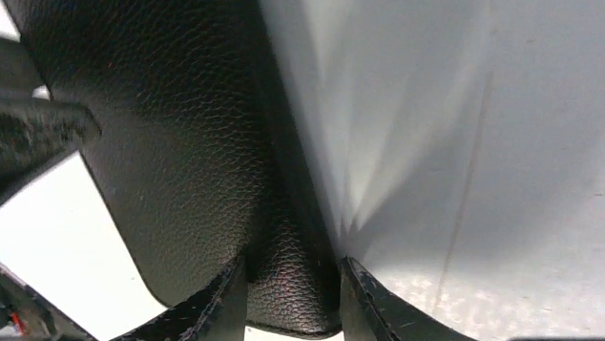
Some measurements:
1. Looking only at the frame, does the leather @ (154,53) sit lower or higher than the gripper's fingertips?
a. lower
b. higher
b
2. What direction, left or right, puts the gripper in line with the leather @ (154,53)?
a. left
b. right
a
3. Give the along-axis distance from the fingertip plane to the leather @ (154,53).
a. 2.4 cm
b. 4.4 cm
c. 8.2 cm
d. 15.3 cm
b
